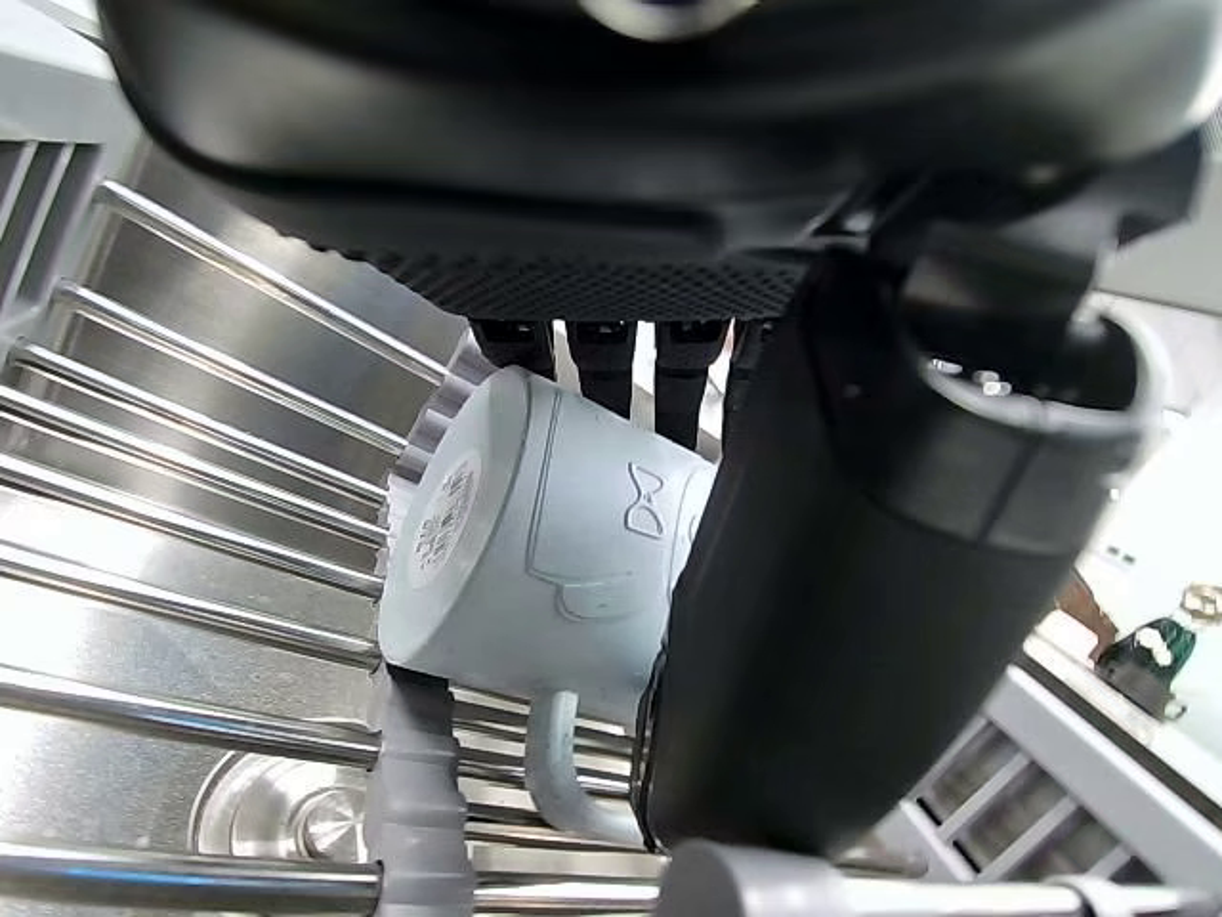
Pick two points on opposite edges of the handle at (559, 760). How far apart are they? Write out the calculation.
Physical size ≈ 2.8 cm
Edge pixels: (533, 702), (596, 840)
Size in pixels = √((596 − 533)² + (840 − 702)²) = 152 px
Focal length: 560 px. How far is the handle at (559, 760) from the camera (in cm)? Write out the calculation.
Depth = focal length × physical size ÷ size in pixels = 560 × 2.8 ÷ 152 = 10.3 cm
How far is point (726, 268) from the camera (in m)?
0.06
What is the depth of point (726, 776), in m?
0.06
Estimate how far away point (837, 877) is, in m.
0.06
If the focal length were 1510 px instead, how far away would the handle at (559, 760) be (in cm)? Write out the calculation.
Depth = focal length × physical size ÷ size in pixels = 1510 × 2.8 ÷ 152 = 27.8 cm
